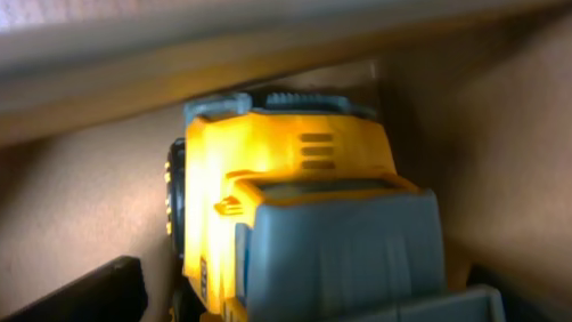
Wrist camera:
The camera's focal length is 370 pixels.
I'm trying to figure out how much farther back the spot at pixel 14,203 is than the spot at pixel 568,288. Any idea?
approximately 0.023 meters

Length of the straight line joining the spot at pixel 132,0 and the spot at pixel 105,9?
approximately 0.008 meters

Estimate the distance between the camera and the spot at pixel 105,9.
approximately 0.110 meters

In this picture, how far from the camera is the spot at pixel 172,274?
approximately 0.123 meters

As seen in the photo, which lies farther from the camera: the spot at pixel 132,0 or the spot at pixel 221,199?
the spot at pixel 132,0

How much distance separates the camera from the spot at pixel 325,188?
approximately 0.078 meters

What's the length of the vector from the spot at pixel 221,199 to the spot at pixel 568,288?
approximately 0.083 meters

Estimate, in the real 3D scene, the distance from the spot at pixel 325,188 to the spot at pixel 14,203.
approximately 0.091 meters

